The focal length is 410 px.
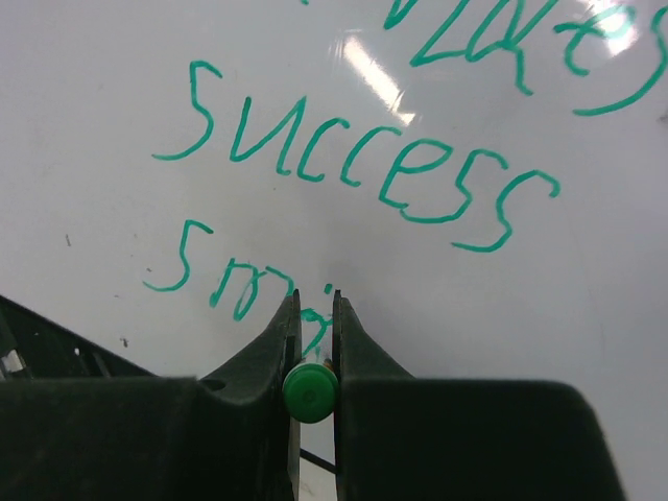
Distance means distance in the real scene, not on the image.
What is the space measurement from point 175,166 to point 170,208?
2.1cm

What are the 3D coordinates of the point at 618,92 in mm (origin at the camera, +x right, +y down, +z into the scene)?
(101, -57, 145)

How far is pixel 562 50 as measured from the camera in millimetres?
144

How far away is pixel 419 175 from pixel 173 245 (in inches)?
4.90

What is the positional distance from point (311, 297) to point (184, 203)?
7.6cm

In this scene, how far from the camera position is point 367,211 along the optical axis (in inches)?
7.01

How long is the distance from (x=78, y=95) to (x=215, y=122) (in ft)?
0.23

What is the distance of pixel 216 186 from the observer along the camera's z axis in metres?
0.19

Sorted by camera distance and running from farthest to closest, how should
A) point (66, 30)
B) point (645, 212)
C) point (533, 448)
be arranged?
1. point (66, 30)
2. point (645, 212)
3. point (533, 448)

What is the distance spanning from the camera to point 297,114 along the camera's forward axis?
0.561 ft

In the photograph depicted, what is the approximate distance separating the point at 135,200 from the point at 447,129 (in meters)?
0.15

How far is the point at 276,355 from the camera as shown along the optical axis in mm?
96

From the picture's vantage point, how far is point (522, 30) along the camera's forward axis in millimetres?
145

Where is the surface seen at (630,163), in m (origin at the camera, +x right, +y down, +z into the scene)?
(0.110, -0.033, 0.151)

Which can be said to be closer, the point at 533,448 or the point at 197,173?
the point at 533,448

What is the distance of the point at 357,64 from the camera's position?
0.524 feet

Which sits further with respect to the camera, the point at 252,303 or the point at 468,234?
the point at 252,303

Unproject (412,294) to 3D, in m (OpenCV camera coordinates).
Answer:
(0.034, 0.019, 0.186)

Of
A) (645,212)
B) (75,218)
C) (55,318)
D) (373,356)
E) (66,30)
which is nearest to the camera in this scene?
(373,356)

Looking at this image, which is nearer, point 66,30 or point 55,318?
point 66,30

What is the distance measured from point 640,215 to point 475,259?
0.06 m

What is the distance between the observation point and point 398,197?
0.17m

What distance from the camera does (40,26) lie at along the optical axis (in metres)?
0.18
